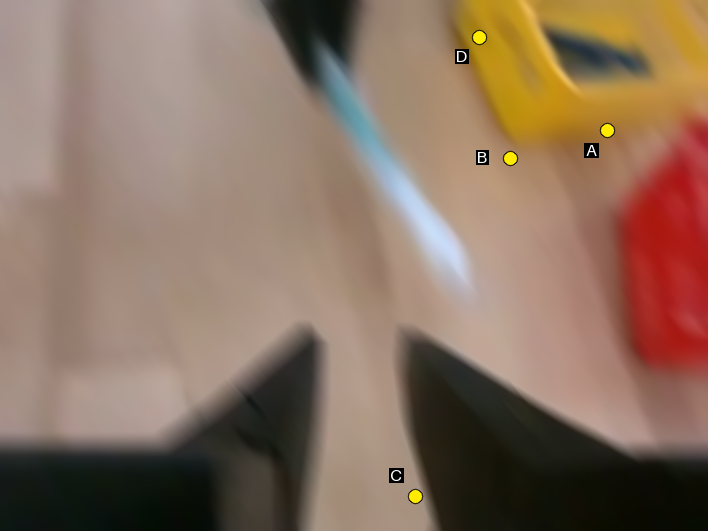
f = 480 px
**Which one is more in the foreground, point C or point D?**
Point C

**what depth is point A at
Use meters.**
Roughly 0.284 m

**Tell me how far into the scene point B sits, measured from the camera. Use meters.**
Roughly 0.265 m

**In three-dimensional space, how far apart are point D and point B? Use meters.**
Roughly 0.069 m

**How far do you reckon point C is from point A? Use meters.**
Roughly 0.229 m

